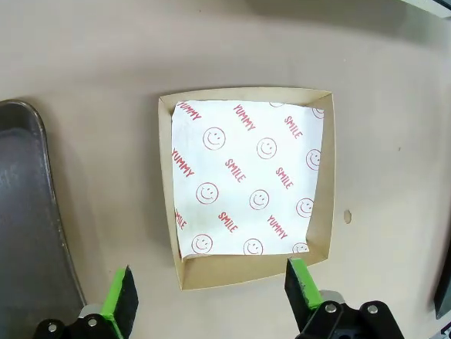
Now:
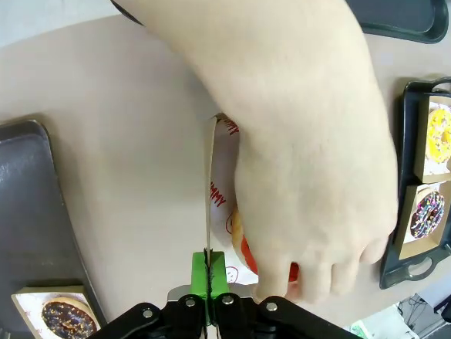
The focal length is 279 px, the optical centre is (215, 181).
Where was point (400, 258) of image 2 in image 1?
out of view
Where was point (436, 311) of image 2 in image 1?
[444, 332]
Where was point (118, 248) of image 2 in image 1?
[147, 306]
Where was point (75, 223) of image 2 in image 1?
[81, 271]
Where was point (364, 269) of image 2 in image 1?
[423, 300]
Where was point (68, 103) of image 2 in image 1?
[79, 83]
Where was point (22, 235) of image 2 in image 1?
[2, 284]
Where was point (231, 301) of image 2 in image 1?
on the gripper
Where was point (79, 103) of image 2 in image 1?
[97, 82]
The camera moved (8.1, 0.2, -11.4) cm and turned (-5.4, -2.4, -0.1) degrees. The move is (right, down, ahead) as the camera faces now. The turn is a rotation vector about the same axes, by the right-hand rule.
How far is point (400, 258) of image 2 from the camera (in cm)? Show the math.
Same point in image 1: out of view, so can't triangulate
Estimated depth ≈ 42.1 cm
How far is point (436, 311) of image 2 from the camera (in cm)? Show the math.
Same point in image 1: (444, 332)
Lens distortion: too large to triangulate
Estimated depth ≈ 141.1 cm
